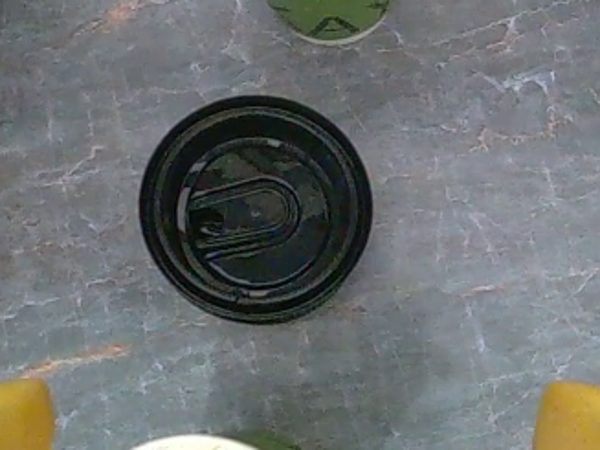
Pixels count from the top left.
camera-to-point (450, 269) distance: 32.4 cm
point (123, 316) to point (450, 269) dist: 15.1 cm
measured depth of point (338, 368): 32.4 cm
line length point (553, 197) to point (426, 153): 6.0 cm
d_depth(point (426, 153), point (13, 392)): 24.5 cm
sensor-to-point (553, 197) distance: 32.3 cm
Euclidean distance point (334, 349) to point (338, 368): 0.8 cm
